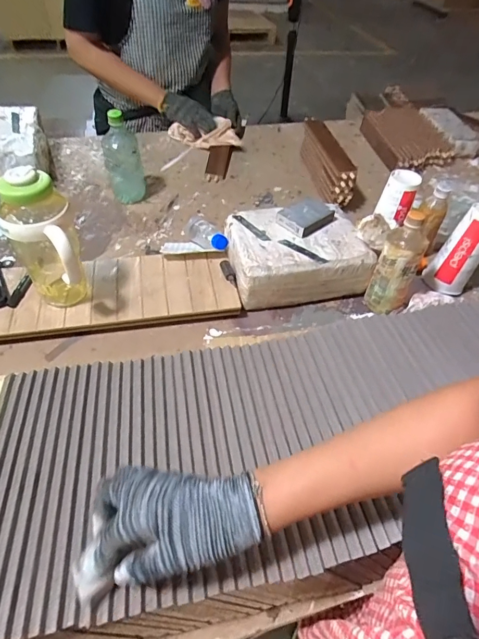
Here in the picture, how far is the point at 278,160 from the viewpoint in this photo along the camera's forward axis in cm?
121.0

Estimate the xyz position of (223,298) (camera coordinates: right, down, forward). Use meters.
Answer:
(-0.031, -0.038, 0.751)

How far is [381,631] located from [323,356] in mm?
380

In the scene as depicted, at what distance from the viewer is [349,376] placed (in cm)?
55.8

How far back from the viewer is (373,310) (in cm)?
79.4

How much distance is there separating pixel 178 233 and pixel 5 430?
1.944 feet

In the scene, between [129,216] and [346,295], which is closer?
[346,295]

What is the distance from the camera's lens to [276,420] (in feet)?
1.641

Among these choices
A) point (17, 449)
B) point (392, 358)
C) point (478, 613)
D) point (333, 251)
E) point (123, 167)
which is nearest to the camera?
point (478, 613)

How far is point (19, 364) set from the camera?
26.91 inches

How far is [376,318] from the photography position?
643mm

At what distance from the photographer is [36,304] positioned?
0.719 m

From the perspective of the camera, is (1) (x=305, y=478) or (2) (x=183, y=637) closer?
(1) (x=305, y=478)

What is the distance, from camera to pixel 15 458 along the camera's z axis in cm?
45.8

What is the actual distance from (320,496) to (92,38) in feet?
4.269

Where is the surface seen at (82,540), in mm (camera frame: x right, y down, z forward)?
(-149, 209, 381)

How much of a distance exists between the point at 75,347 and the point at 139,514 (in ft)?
1.469

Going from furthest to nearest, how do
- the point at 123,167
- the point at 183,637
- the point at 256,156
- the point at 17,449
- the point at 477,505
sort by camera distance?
the point at 256,156, the point at 123,167, the point at 17,449, the point at 183,637, the point at 477,505

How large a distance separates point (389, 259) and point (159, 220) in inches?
21.57

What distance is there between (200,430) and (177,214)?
2.140 ft

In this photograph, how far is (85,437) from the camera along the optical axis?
1.600 ft

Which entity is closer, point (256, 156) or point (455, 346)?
point (455, 346)

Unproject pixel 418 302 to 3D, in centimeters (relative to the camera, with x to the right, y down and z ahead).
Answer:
(34.0, -3.2, 76.5)
